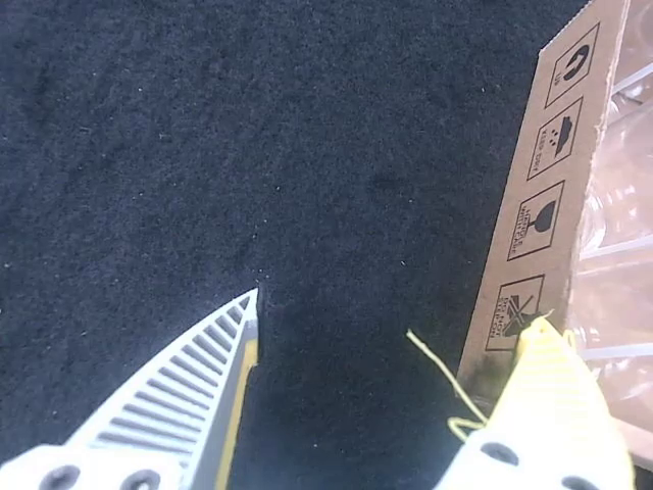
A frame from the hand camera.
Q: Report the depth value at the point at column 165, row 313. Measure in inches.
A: Roughly 5.9 in.
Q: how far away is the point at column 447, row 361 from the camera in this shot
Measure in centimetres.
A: Roughly 16.3 cm.
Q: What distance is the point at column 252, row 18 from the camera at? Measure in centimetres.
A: Roughly 18.2 cm.
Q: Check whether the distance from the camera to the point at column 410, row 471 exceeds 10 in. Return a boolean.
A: False
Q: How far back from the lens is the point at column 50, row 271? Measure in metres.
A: Roughly 0.148 m.
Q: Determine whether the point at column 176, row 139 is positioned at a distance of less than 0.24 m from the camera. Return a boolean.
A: True
